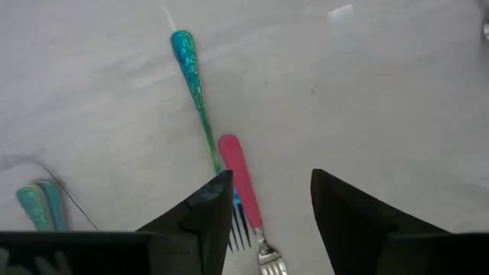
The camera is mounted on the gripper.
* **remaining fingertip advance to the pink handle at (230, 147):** 4 in
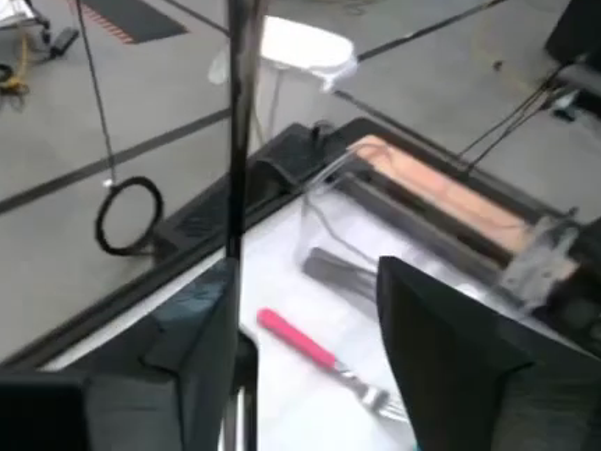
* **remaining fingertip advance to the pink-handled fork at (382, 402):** 10 in
